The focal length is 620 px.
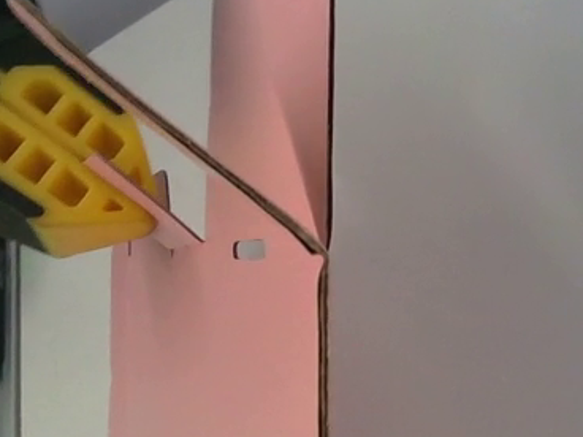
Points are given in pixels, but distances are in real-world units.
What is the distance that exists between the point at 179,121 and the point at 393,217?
0.238m

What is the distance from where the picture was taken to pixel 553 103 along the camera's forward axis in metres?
0.370

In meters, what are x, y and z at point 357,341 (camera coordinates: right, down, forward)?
(0.037, 0.069, 0.343)

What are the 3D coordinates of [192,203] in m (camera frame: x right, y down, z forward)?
(-0.070, -0.010, 0.444)

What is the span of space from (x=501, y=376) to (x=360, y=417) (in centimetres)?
7.5

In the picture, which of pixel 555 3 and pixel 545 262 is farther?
pixel 555 3

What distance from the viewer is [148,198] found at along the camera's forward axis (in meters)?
0.208

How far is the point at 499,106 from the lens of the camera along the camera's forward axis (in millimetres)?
387

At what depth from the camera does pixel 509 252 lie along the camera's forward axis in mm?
330

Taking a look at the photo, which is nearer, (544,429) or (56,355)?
(544,429)

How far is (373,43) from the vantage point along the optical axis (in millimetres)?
475

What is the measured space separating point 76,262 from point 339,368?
0.783 feet

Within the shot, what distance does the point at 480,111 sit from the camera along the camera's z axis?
391 mm

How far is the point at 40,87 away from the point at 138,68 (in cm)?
43.3

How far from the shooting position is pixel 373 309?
35.0 centimetres

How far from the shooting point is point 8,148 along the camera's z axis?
0.203 m

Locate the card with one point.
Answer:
[201, 347]

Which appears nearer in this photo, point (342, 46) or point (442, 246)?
point (442, 246)
